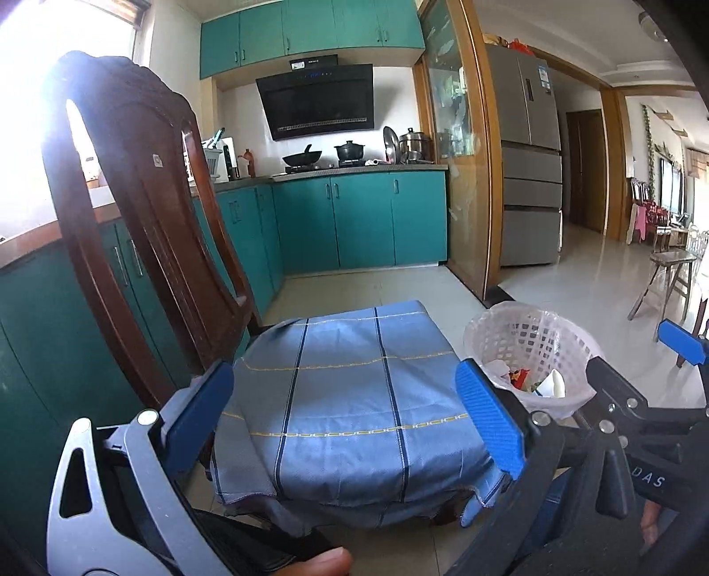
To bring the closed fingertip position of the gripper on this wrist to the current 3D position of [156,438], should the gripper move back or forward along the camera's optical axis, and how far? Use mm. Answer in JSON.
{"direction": "back", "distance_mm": 72}

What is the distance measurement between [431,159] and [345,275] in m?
1.229

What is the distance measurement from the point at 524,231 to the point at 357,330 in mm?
1905

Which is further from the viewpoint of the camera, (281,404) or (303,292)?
(303,292)

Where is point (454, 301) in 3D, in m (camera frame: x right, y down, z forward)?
(0.674, 0.097, 1.558)

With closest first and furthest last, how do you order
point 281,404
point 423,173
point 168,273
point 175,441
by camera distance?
point 175,441, point 168,273, point 281,404, point 423,173

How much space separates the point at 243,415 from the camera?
1.246 feet

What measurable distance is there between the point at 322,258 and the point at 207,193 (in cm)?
155.1

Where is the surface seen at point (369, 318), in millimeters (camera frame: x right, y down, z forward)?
(59, 77, 622)

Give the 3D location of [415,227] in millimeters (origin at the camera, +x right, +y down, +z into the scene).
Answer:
(537, -427, 1956)

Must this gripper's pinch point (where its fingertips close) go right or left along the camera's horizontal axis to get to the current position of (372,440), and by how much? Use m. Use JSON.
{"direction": "right", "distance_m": 0.040}

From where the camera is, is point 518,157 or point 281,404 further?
point 518,157

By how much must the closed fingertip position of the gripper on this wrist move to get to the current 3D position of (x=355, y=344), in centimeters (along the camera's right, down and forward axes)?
(2.3, 8.5, 40.7)

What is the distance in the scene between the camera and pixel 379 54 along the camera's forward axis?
1.621 m

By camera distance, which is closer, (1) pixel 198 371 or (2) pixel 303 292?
(1) pixel 198 371

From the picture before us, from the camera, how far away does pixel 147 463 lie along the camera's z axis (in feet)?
0.147

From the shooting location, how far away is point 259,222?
1.538m

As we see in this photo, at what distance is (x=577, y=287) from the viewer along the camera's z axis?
1.502m

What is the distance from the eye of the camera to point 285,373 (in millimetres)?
478

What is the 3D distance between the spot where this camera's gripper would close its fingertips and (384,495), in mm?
290

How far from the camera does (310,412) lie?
0.383 metres

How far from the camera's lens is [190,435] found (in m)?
0.069

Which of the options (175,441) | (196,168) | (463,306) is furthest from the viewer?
(463,306)

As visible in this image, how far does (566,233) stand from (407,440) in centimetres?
412.7

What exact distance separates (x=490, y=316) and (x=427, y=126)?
2154mm

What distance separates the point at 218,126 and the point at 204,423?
249.2cm

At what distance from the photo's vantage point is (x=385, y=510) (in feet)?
0.966
